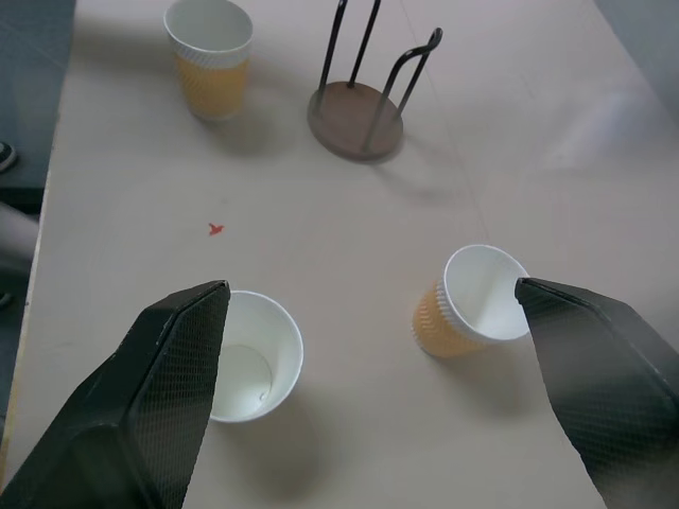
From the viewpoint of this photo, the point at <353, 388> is three hundred fifteen millimetres away.
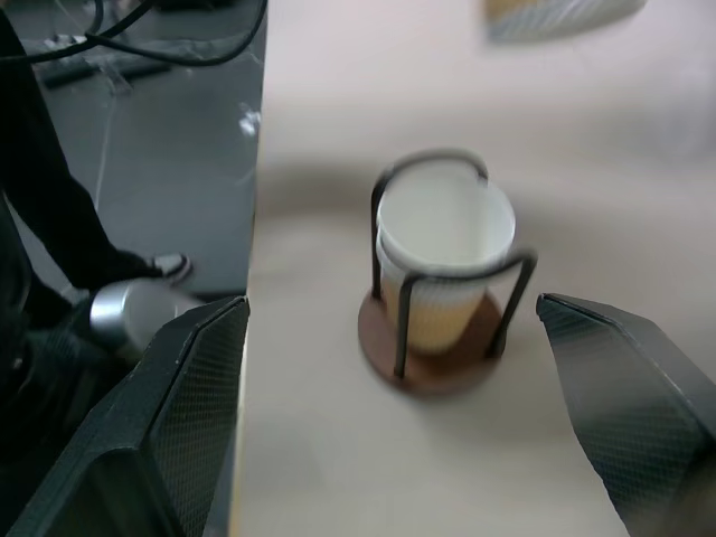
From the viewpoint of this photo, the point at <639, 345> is seventy-one millimetres away.
